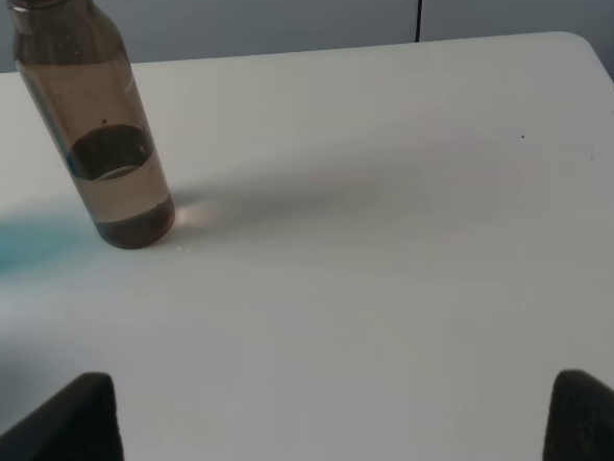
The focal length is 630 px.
Can you see whether the surface at x=355, y=94 or the surface at x=190, y=339 is farther from the camera? -> The surface at x=355, y=94.
Please identify which of the surface at x=381, y=152 and the surface at x=188, y=295 is nearest the camera. -> The surface at x=188, y=295.
camera to the surface at x=367, y=58 distance pls
[cm] -> Approximately 62.2 cm.
How far does the surface at x=354, y=251 sit from the surface at x=190, y=339? [cm] -> Approximately 13.1 cm.
How far from the camera would you say the surface at x=354, y=251 is? [cm] -> Approximately 46.1 cm.
